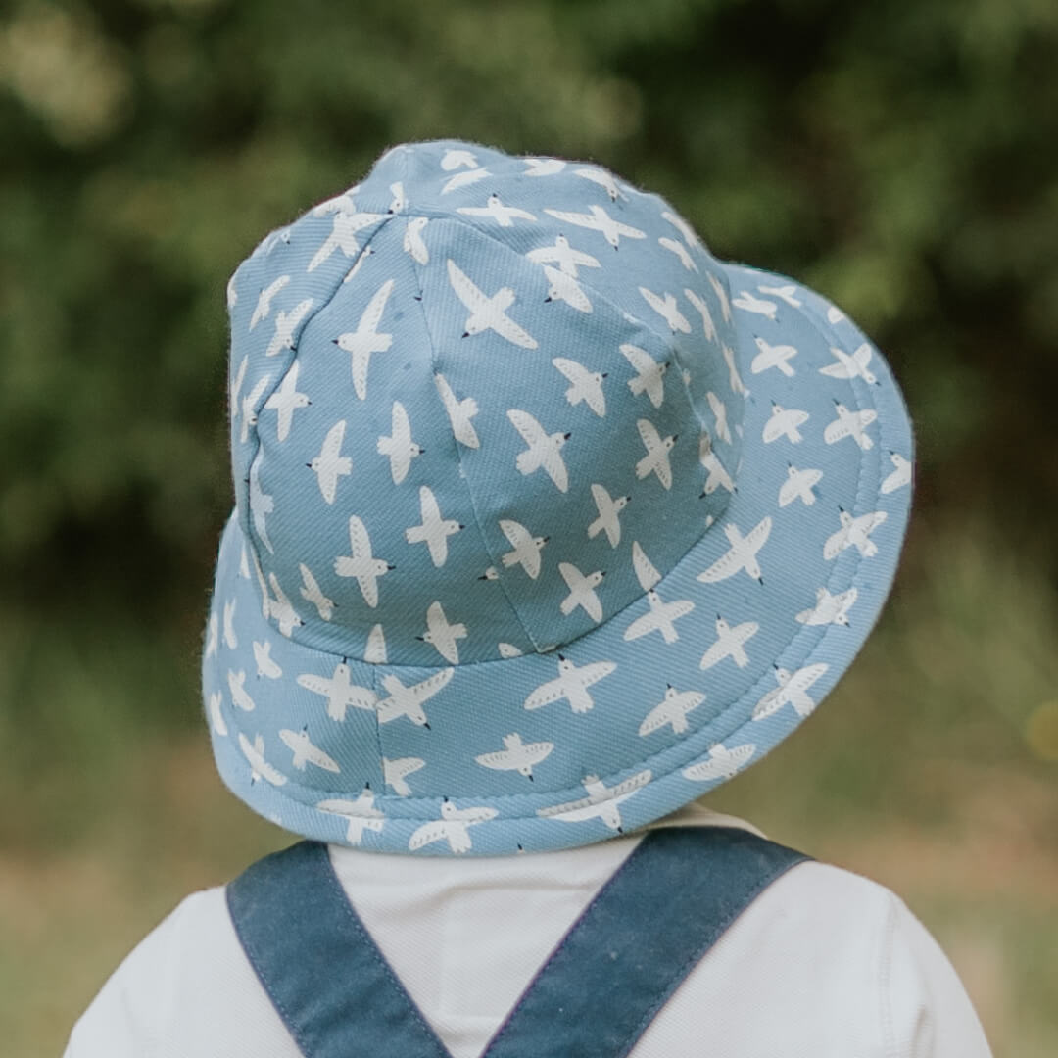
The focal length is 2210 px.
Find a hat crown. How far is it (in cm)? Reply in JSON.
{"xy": [475, 405], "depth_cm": 70.4}
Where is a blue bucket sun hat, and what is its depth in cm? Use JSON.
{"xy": [531, 512], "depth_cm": 71.2}
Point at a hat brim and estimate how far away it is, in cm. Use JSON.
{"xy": [637, 666], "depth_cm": 73.8}
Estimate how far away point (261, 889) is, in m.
0.771
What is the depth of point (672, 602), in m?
0.746
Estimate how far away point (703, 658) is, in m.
0.744
